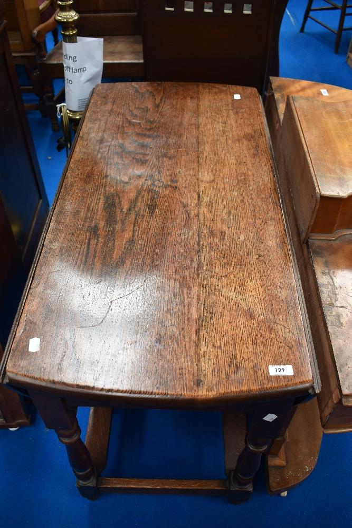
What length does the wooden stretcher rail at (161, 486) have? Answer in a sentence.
It's 36 cm long.

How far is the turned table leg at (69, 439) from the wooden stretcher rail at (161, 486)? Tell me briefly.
37 cm

